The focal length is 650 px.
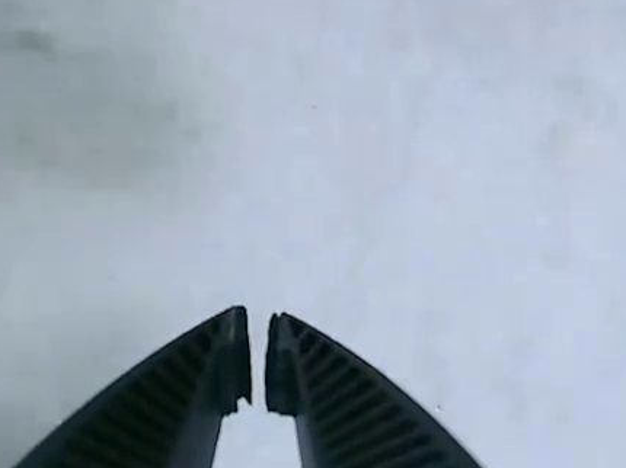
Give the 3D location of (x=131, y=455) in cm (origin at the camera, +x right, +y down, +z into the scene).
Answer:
(-2.5, 3.1, 9.0)

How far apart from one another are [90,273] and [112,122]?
4.3cm

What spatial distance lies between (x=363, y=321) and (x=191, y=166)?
6.9cm

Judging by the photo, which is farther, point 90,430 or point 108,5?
point 108,5

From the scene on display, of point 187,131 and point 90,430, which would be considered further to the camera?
point 187,131

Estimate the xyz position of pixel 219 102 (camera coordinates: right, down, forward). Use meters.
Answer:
(-0.024, -0.033, 0.164)

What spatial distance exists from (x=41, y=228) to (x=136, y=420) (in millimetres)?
92

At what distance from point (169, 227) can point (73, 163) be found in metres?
0.029

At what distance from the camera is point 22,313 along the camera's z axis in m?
0.182

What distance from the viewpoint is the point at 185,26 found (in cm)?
15.5

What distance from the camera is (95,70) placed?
15.6 centimetres

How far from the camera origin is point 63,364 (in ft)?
0.625

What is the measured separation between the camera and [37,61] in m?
0.154

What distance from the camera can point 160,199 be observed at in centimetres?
17.2

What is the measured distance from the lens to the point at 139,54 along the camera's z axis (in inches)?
6.14

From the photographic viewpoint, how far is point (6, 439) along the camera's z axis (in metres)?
0.199

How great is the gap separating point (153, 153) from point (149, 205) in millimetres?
14

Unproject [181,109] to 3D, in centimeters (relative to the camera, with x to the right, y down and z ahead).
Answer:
(-3.3, -3.1, 16.3)

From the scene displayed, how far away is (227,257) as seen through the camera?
18.1 centimetres

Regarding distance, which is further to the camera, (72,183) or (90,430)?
(72,183)

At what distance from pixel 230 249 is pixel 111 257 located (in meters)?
0.032
